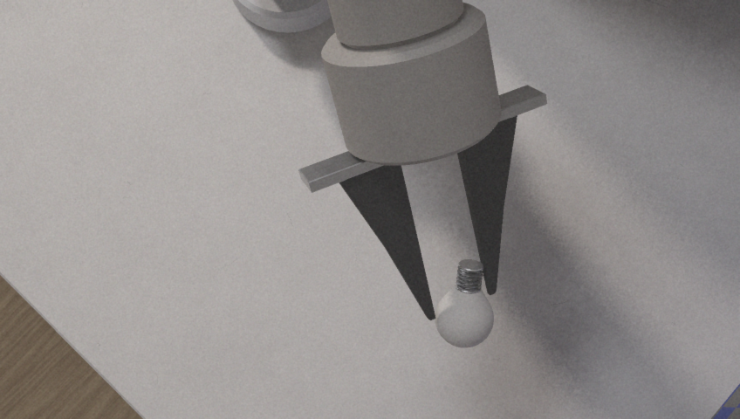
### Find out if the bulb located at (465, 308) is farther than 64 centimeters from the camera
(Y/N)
N

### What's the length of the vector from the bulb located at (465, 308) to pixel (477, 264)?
roughly 2.4 centimeters

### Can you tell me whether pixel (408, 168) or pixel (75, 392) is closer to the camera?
pixel (408, 168)

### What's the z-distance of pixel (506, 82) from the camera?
roughly 71.7 centimeters

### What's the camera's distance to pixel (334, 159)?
roughly 40.4 centimeters

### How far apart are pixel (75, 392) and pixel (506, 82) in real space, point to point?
roughly 100.3 centimeters

